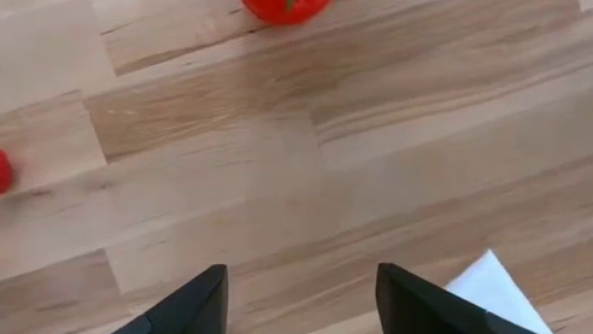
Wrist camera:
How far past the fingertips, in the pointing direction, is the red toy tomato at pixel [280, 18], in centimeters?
11.4 centimeters

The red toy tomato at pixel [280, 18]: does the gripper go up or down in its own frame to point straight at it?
up

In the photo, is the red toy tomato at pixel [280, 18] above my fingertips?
yes

